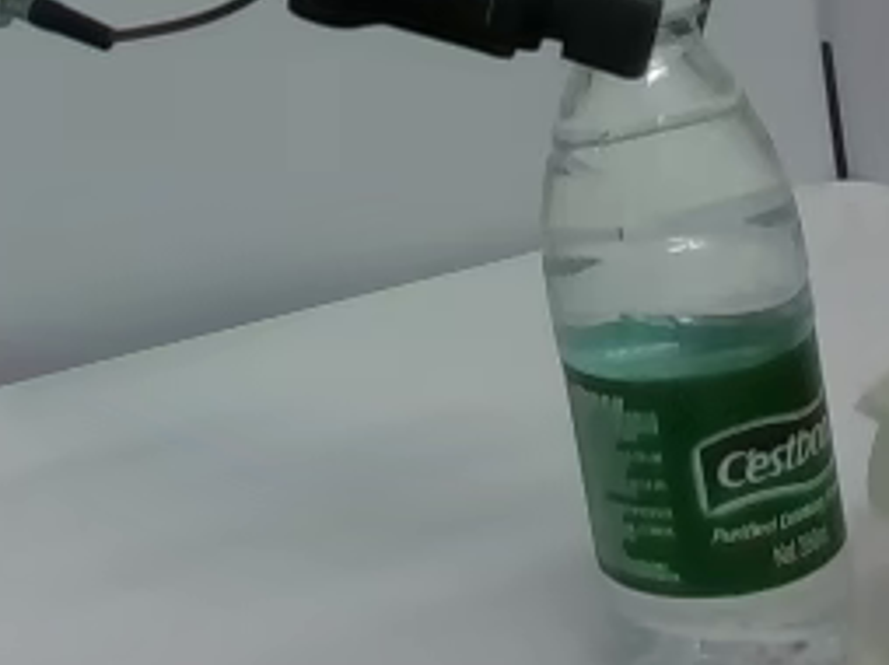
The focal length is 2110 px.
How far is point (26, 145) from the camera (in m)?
0.91
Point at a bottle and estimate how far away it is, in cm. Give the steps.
Position in the image: (673, 222)
Opposite edges: (558, 338), (811, 301)
Span in the image = √((811 - 558)² + (338 - 301)²) = 256 px
Real span ≈ 6.1 cm
Distance = focal length · real span / span in the image = 2110 · 6.1 / 256 = 50.3 cm
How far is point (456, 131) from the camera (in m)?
0.96
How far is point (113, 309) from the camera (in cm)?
93.3
